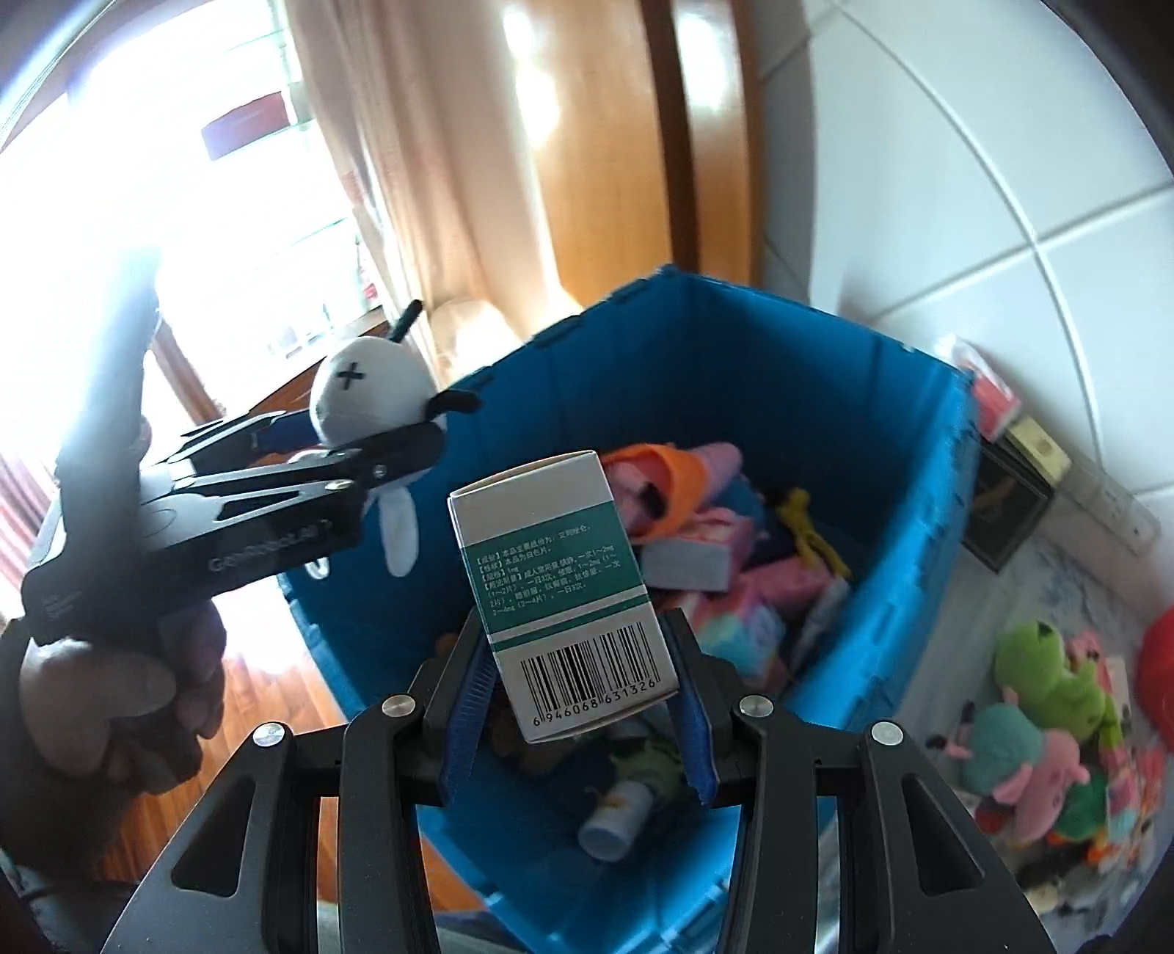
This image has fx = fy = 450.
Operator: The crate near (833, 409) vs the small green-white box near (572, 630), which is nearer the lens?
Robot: The small green-white box is nearer the lens.
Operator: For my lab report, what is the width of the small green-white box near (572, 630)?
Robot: The small green-white box near (572, 630): about 3.7 cm.
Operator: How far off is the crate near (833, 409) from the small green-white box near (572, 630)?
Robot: The distance is about 40.5 cm.
